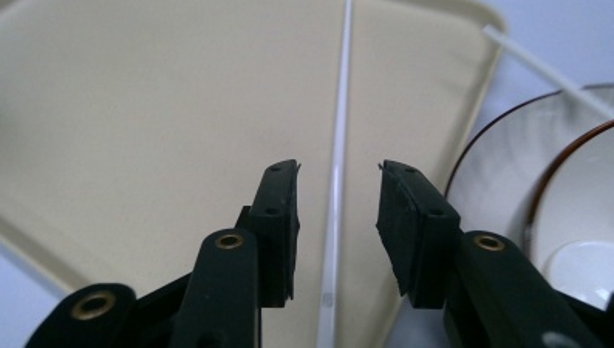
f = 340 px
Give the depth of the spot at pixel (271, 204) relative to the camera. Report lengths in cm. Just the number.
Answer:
8.3
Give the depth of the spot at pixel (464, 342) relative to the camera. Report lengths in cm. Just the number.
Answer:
6.4
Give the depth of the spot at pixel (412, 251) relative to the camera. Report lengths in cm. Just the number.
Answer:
7.5
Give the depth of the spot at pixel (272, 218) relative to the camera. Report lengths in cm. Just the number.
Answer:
7.8
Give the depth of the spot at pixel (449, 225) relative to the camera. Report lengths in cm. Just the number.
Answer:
6.9
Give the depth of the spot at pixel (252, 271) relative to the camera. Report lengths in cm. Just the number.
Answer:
6.5
